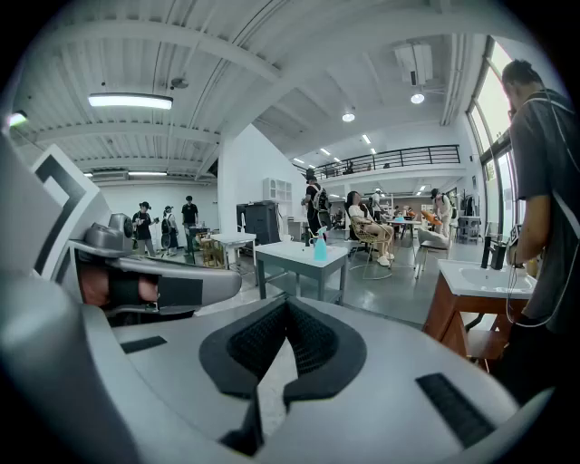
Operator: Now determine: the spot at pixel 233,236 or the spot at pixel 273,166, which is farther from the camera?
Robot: the spot at pixel 273,166
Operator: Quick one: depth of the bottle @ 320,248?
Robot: 0.78 meters
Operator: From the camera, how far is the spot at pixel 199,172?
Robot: 3.69 meters
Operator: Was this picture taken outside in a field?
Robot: No, it was taken indoors in a large room.
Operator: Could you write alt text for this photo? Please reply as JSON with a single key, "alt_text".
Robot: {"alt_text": "Fisheye view over a grey gripper with black pads, looking into a bright white workshop with tables and several people."}
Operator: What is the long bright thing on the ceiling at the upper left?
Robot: It's a rectangular light fixture.
